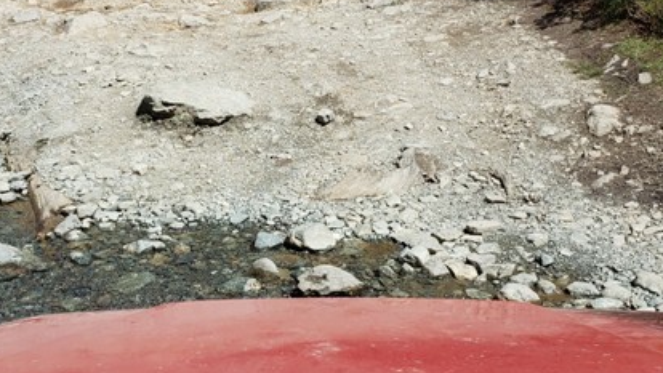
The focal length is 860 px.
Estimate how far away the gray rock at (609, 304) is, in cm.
540.2
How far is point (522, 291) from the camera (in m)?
5.609
